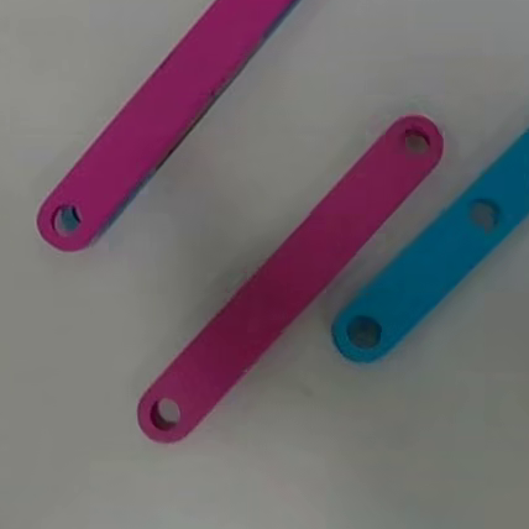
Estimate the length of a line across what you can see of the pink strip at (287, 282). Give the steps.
Real size ~ 12.8 cm
Endpoints: (147, 435), (433, 124)
Size in pixels = sqrt((433 - 147)**2 + (435 - 124)**2) = 423 px
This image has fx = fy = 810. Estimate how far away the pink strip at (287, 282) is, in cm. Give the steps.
Distance from the camera = focal length * real size / size in pixels = 810 * 12.8 / 423 = 24.5 cm
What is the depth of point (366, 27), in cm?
26.6
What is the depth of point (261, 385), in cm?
24.2
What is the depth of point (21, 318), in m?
0.258
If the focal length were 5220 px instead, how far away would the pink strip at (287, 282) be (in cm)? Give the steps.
Distance from the camera = focal length * real size / size in pixels = 5220 * 12.8 / 423 = 158.0 cm
